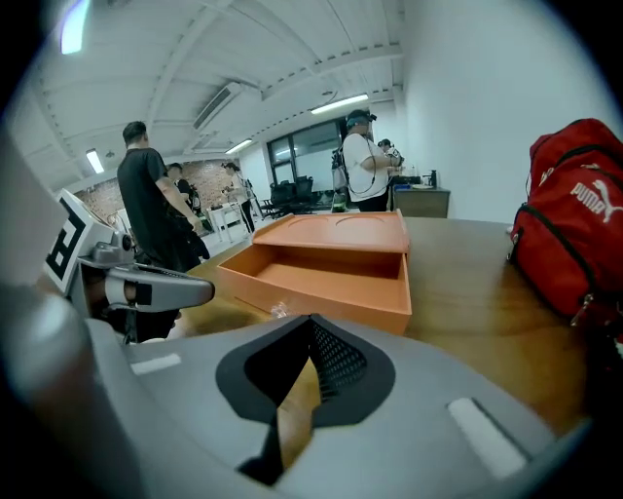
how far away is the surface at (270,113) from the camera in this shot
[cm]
271.9cm

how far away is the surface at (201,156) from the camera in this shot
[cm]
352.1cm

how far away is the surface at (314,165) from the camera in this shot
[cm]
396.0cm

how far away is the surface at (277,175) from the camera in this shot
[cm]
454.7cm

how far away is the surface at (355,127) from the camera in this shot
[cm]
109.0cm

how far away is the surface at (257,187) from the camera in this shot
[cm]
471.0cm

